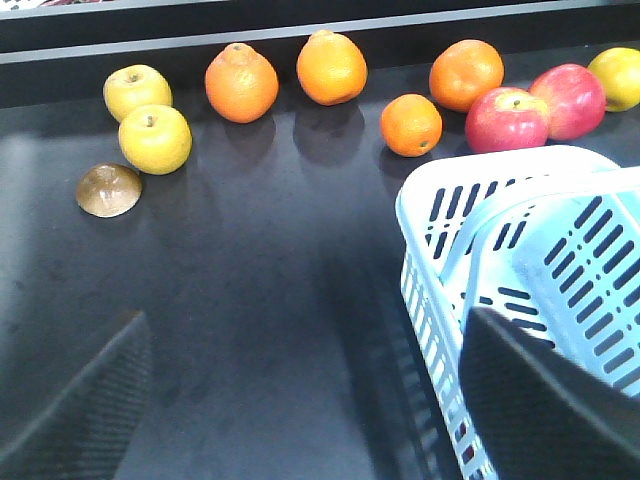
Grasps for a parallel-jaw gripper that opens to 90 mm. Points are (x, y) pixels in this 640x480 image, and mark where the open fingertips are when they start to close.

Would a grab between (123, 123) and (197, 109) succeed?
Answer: No

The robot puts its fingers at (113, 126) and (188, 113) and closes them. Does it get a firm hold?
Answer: No

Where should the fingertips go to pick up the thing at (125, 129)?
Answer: [[117, 151], [194, 133]]

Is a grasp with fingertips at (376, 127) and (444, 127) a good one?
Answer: Yes

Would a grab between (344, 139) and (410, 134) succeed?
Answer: No

